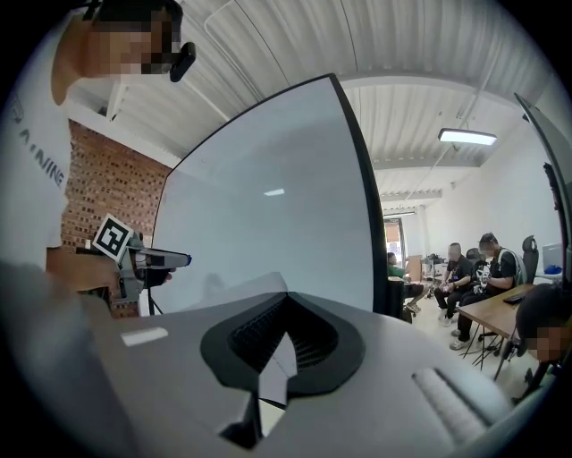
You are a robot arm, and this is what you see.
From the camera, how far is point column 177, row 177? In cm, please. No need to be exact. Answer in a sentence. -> The depth is 63 centimeters.
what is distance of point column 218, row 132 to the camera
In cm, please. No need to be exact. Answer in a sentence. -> The depth is 49 centimeters.
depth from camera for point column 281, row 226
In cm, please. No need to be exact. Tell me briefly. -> Around 24 centimeters.
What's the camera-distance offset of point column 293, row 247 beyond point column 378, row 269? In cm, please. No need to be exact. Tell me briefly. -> by 6 centimeters
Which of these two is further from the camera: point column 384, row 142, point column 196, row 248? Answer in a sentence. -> Point column 384, row 142 is more distant.
